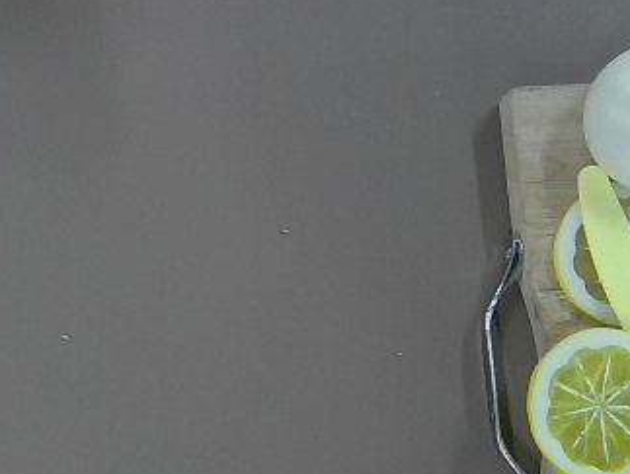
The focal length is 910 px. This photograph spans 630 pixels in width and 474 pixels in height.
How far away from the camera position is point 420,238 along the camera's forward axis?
0.382 metres

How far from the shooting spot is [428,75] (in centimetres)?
39.6

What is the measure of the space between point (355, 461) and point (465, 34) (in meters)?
0.187

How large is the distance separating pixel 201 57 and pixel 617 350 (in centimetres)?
20.4

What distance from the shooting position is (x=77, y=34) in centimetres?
38.2

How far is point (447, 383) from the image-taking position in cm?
37.3

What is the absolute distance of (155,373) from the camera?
360 millimetres

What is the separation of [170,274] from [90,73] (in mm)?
92

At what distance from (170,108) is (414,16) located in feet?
0.368

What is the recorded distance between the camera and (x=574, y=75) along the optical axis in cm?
40.4

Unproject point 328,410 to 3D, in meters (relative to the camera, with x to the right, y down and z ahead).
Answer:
(0.005, 0.070, 0.365)

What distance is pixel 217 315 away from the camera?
1.204 ft

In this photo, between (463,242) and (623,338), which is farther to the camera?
(463,242)

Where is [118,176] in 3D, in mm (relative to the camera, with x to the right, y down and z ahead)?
(-82, -25, 373)

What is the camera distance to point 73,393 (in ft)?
1.164

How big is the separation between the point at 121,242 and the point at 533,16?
0.662 feet

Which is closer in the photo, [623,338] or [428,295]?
[623,338]

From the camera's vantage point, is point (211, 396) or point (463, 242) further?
point (463, 242)

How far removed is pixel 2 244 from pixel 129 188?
0.057 metres

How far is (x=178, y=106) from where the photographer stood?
1.251 ft

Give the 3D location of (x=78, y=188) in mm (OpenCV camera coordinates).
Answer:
(-98, -20, 370)
